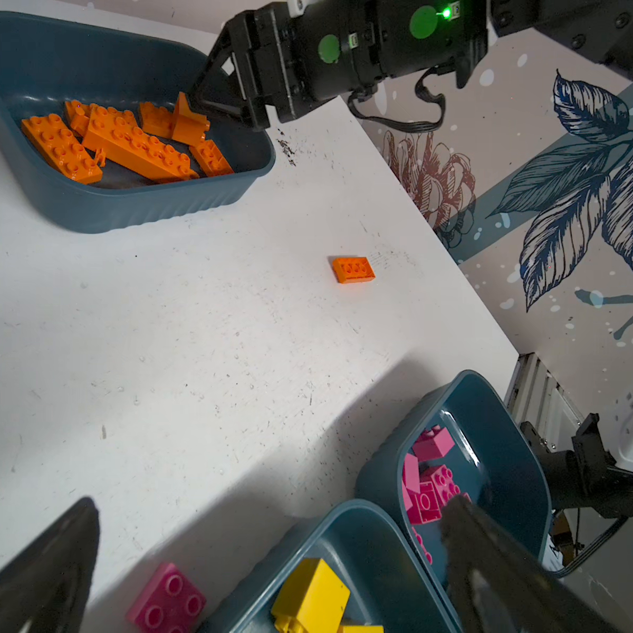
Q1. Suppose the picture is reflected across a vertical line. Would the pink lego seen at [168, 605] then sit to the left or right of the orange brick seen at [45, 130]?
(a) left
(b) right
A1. a

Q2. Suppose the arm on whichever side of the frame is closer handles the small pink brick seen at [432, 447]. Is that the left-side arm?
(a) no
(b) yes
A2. a

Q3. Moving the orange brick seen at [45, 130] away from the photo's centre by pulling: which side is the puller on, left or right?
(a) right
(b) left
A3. b

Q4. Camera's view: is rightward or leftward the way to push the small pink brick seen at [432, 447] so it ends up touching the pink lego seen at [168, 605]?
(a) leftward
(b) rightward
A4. a

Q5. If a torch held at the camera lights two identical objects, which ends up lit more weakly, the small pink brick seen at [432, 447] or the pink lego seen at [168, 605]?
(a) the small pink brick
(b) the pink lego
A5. a

